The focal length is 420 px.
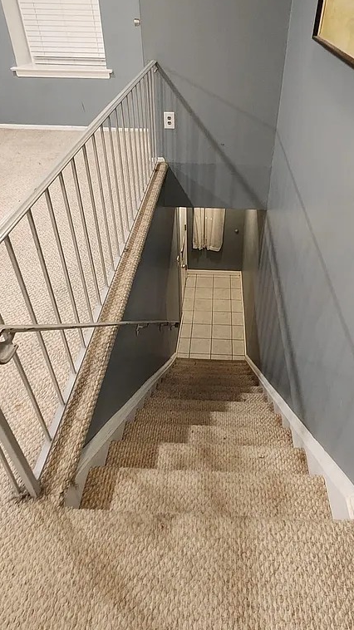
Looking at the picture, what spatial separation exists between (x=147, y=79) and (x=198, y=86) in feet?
1.14

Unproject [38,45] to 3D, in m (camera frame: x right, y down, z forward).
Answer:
(-1.21, -2.38, 3.65)

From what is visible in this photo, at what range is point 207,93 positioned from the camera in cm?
274

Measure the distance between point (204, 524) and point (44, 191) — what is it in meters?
1.05

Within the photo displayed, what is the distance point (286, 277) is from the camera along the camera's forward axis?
8.27ft

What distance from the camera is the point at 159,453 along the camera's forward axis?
196 centimetres

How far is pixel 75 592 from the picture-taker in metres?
1.08

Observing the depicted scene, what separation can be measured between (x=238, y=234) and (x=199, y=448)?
4.76 meters

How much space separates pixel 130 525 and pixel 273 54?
2.67 metres

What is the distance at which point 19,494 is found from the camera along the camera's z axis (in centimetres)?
126

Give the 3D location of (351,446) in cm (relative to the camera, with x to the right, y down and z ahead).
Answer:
(54, 40, 129)

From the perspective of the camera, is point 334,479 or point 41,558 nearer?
point 41,558

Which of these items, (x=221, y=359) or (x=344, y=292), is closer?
(x=344, y=292)

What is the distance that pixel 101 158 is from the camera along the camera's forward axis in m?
3.24

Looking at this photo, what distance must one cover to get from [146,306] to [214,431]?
1.15m

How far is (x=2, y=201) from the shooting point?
281cm

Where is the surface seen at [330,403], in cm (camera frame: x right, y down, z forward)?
(56, 32, 152)

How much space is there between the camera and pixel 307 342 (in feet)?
6.17

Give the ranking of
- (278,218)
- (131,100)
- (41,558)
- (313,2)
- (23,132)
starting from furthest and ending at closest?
(23,132)
(278,218)
(131,100)
(313,2)
(41,558)

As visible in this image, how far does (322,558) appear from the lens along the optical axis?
112 centimetres

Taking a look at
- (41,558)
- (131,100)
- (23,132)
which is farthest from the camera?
(23,132)

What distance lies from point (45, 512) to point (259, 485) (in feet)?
2.33

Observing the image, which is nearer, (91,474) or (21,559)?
(21,559)
